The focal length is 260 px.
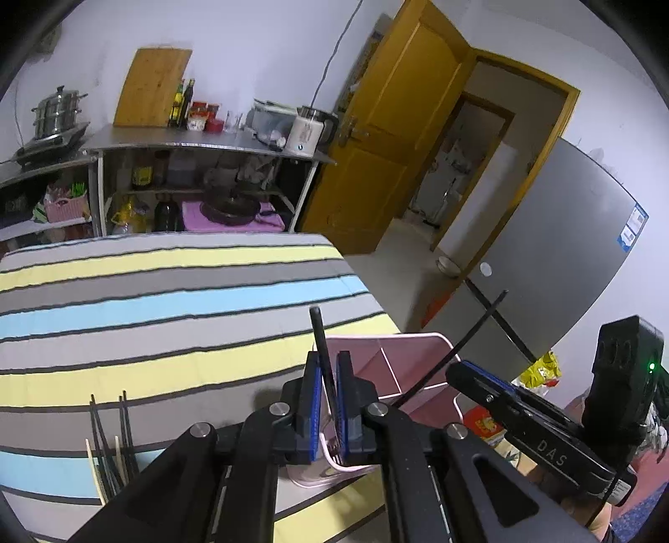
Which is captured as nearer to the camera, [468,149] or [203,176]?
[203,176]

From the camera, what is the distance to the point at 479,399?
0.136 m

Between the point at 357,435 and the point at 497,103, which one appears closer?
the point at 357,435

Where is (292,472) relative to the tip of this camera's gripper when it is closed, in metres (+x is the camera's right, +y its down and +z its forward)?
(-0.040, 0.147, 0.080)

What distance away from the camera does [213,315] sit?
0.319m

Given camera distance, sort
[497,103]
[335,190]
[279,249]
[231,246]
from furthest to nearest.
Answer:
[497,103]
[335,190]
[279,249]
[231,246]

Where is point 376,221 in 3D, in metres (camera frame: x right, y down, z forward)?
(0.349, -0.544, 1.913)

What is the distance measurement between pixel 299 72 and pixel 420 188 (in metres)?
2.563

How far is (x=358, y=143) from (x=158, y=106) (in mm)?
1109

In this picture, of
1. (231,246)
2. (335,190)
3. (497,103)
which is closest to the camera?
(231,246)

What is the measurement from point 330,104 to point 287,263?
1.446 m

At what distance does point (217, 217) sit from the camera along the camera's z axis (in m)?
1.106

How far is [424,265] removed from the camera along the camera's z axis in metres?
2.498

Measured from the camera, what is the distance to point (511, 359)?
0.850 m

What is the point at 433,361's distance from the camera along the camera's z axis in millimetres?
249

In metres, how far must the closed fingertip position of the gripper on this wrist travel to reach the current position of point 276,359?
0.201

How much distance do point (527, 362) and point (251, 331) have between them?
103.6 centimetres

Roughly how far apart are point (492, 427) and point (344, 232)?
156.8 cm

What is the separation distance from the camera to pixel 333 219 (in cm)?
163.8

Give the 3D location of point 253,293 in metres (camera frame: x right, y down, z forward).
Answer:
(-0.118, 0.002, 0.379)

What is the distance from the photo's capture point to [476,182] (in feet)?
7.615

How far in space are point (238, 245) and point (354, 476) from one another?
414mm

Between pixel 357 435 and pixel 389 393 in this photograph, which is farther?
pixel 389 393

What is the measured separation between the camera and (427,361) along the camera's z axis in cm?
25.2

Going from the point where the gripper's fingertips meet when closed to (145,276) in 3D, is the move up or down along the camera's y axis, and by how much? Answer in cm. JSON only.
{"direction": "up", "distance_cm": 5.8}

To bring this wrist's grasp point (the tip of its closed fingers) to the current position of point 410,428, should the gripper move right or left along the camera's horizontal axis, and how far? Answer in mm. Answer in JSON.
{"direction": "right", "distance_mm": 24}

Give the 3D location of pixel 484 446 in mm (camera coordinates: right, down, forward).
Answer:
(43, 43, 53)
